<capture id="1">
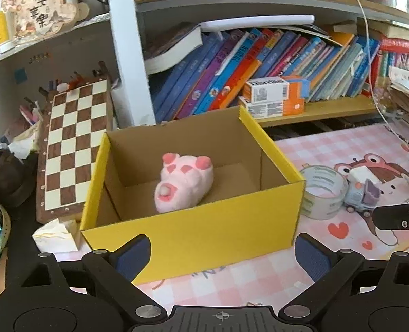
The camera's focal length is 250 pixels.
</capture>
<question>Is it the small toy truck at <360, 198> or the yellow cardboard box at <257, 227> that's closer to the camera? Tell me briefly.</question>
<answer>The yellow cardboard box sits closer.</answer>
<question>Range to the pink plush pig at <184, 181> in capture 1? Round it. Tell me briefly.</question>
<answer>35cm from the camera.</answer>
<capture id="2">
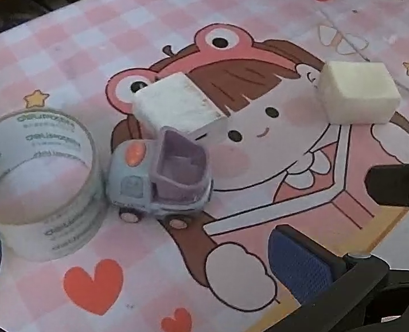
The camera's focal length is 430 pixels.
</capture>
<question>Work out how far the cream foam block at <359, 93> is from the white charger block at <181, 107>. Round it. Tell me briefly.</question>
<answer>The distance is about 13cm.</answer>
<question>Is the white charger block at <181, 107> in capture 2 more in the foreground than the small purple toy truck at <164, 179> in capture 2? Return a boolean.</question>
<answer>false</answer>
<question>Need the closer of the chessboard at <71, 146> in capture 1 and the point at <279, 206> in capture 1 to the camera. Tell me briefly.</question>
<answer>The closer one is the point at <279, 206> in capture 1.</answer>
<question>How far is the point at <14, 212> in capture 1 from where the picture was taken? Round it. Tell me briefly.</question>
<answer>The point at <14, 212> in capture 1 sits about 35cm away.</answer>
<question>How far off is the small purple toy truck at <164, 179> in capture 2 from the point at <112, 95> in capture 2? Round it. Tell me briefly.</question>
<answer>The distance is about 12cm.</answer>
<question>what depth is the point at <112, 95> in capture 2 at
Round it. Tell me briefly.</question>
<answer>Estimated at 31cm.</answer>
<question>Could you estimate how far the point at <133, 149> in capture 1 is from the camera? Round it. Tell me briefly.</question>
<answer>42cm, roughly.</answer>
